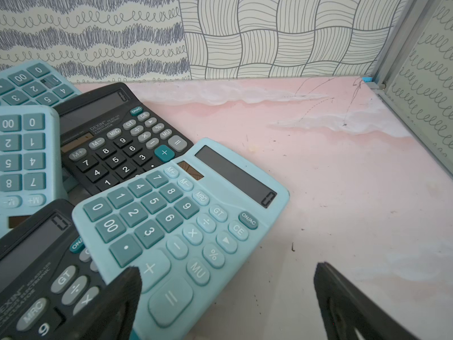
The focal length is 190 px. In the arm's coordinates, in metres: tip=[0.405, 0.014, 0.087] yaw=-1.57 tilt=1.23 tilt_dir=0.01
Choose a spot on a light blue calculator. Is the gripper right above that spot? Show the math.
Light blue calculator: at (183, 221)
Going straight down, the gripper lands at: (228, 306)
Offset right in the picture ~ -0.035 m
Offset up in the picture ~ 0.047 m
Picture right, in the arm's axes = (cos(yaw), sin(yaw)) = (cos(-1.57), sin(-1.57)) = (0.001, -1.000)
Picture up, in the arm's axes = (-sin(yaw), cos(yaw)) = (1.000, 0.001)
Move = offset right * picture right + offset up * picture up = -0.035 * (0.001, -1.000) + 0.047 * (1.000, 0.001) = (0.047, 0.035) m
New position = tip + move = (0.405, 0.014) + (0.047, 0.035) = (0.452, 0.049) m
Length of the move = sqrt(0.047**2 + 0.035**2) = 0.059 m
Lined up (within 0.02 m)? 0.059 >= 0.02, so no
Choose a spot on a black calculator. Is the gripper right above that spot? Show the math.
Black calculator: at (117, 140)
Going straight down, the gripper lands at: (228, 306)
Offset right in the picture ~ -0.130 m
Offset up in the picture ~ 0.145 m
Picture right, in the arm's axes = (cos(yaw), sin(yaw)) = (cos(-1.57), sin(-1.57)) = (0.001, -1.000)
Picture up, in the arm's axes = (-sin(yaw), cos(yaw)) = (1.000, 0.001)
Move = offset right * picture right + offset up * picture up = -0.130 * (0.001, -1.000) + 0.145 * (1.000, 0.001) = (0.145, 0.130) m
New position = tip + move = (0.405, 0.014) + (0.145, 0.130) = (0.550, 0.144) m
Length of the move = sqrt(0.145**2 + 0.130**2) = 0.195 m
Lined up (within 0.02 m)? 0.195 >= 0.02, so no
